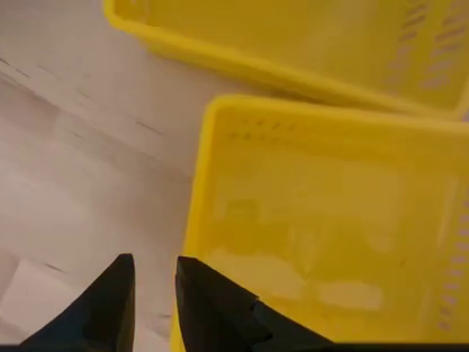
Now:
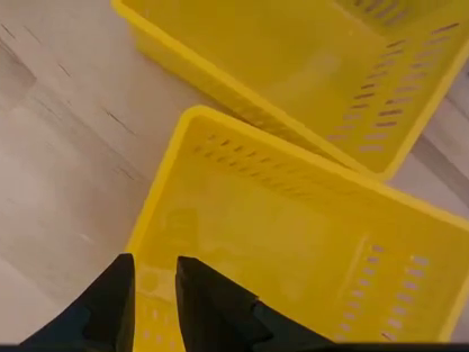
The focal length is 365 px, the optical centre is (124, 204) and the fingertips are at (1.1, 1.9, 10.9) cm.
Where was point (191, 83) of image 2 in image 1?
[218, 69]
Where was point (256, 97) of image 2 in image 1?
[278, 68]
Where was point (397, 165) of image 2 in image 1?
out of view
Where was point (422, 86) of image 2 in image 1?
out of view
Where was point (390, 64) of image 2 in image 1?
out of view
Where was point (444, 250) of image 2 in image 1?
out of view
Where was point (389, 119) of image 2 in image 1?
[451, 42]
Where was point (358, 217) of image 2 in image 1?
[438, 160]
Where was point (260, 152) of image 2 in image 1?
[299, 123]
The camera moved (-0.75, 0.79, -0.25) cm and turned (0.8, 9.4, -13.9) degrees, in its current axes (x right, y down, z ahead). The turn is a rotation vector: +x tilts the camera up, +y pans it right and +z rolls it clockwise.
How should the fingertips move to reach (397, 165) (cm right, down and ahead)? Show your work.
In image 1: out of view, so can't triangulate
Depth by eye: about 15.9 cm
Right of the camera: about 12.1 cm
Down from the camera: about -1.7 cm
From the fingertips = (right, down, depth) - fingertips = (12.1, -1.7, 15.9) - (1.1, 1.9, 10.9) = (11.0, -3.6, 5.0) cm
Between the fingers? no
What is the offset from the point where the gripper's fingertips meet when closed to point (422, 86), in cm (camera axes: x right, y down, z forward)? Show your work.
In image 1: out of view, so can't triangulate
Depth by eye: about 16.6 cm
Right of the camera: about 13.8 cm
Down from the camera: about -5.5 cm
From the fingertips = (right, down, depth) - fingertips = (13.8, -5.5, 16.6) - (1.1, 1.9, 10.9) = (12.7, -7.4, 5.7) cm
Between the fingers? no
